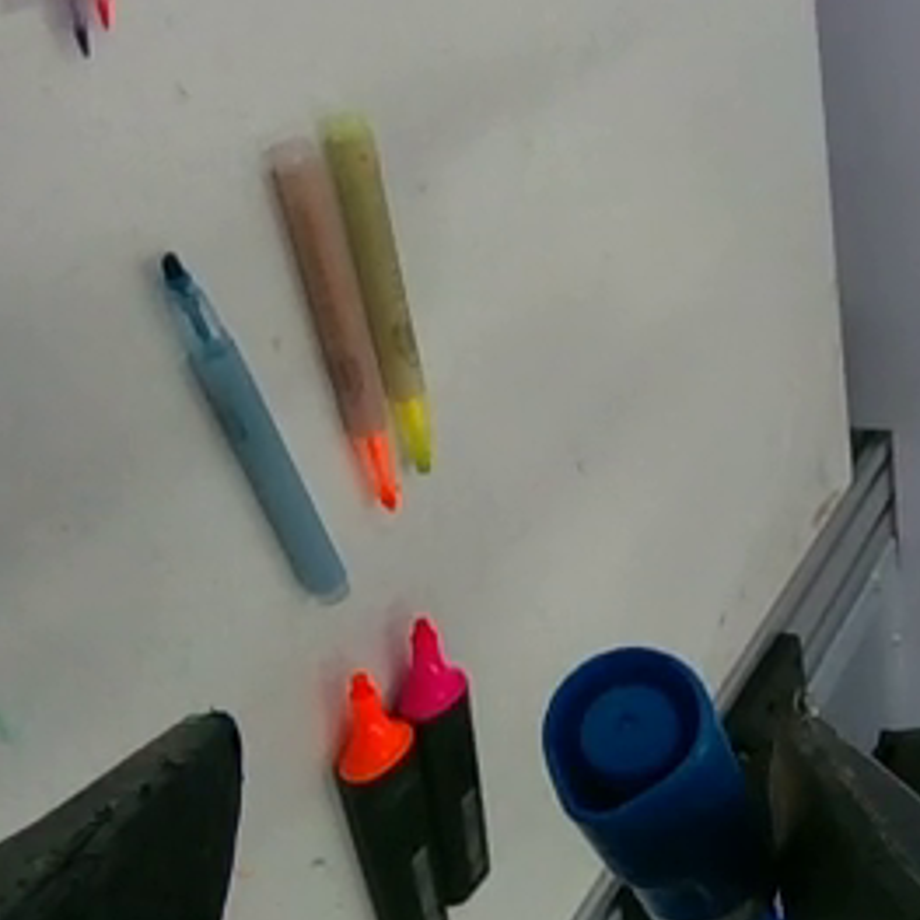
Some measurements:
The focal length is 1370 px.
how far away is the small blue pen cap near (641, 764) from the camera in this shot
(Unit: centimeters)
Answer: Roughly 12.7 centimeters from the viewpoint.
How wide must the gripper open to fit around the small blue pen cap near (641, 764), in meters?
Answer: roughly 0.016 meters
